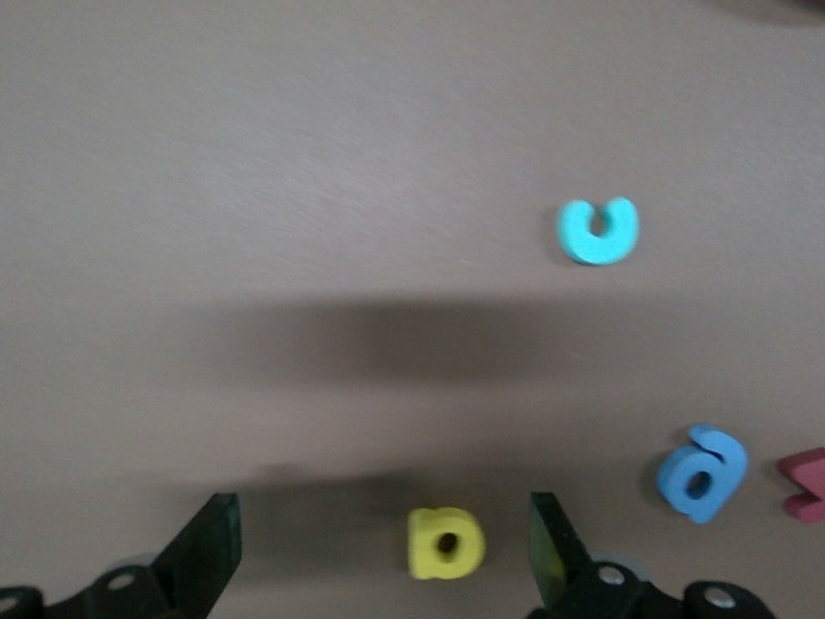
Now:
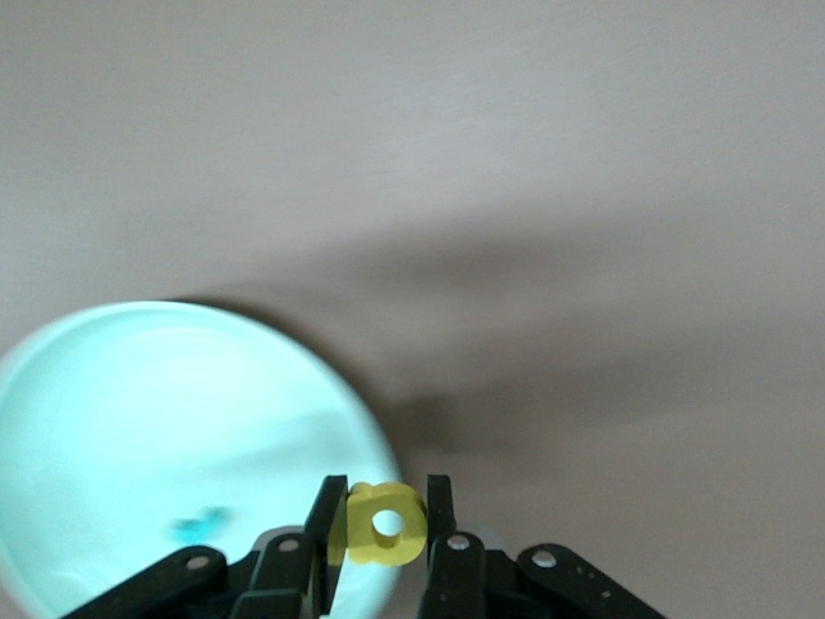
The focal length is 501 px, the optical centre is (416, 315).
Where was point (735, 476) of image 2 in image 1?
[47, 475]
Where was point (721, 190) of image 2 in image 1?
[24, 85]
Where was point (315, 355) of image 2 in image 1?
out of view
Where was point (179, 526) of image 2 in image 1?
out of view
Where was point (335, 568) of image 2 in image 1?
on the gripper
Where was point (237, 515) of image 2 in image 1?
out of view
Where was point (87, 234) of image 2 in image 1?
out of view
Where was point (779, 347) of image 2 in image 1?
[101, 309]
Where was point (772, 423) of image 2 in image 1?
[95, 410]
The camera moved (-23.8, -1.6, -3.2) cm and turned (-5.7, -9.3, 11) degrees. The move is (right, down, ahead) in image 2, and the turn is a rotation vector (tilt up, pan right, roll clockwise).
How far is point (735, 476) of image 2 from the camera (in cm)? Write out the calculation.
In image 1: (47, 475)
Lens distortion: small
Without the rotation = (47, 475) rotated by (5.7, 9.3, -11) degrees = (195, 462)
Disparity in x = 195 - 735 = -540 px
Pixels from centre = 195 - 416 = -221 px
Depth = (focal length * move right - pixels from centre * move ahead) / disparity = (501 * (-23.8) - (-221) * (-3.2)) / (-540) = (-11923.8 - 707.2) / (-540) = -12631 / (-540) = 23.4 cm
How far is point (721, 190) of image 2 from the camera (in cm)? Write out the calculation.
In image 1: (24, 85)
Lens distortion: small
Without the rotation = (24, 85) rotated by (5.7, 9.3, -11) degrees = (91, 120)
Disparity in x = 91 - 721 = -630 px
Pixels from centre = 91 - 416 = -325 px
Depth = (focal length * move right - pixels from centre * move ahead) / disparity = (501 * (-23.8) - (-325) * (-3.2)) / (-630) = (-11923.8 - 1040) / (-630) = -12963.8 / (-630) = 20.6 cm
